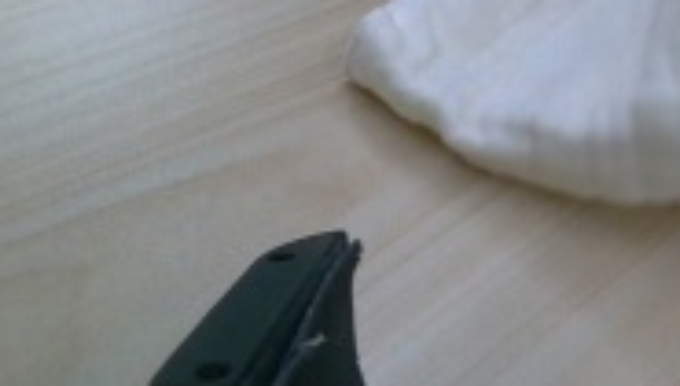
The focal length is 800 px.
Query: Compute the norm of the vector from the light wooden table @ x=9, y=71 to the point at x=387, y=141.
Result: About 8.2 centimetres
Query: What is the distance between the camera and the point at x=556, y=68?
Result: About 19.1 centimetres
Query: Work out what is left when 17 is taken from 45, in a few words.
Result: 28 is left
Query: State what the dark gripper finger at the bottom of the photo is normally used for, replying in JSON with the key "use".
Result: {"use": "gripping and holding objects"}
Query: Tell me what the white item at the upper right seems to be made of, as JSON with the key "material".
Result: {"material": "fabric"}
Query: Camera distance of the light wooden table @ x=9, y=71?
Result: About 19.2 centimetres
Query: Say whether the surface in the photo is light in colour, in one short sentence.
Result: Yes, the surface is light in colour.
